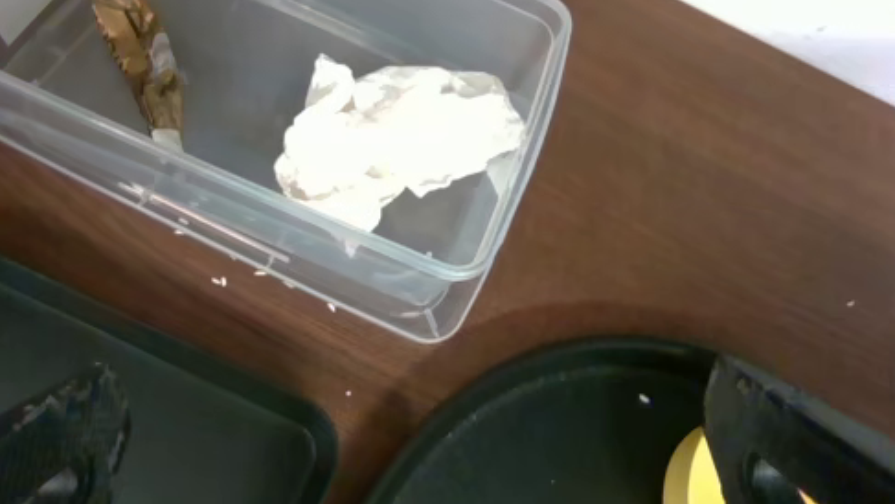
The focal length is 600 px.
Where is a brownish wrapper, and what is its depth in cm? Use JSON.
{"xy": [135, 35], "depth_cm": 38.5}
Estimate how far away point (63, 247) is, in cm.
34.1
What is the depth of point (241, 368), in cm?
30.8
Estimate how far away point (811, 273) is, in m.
0.422
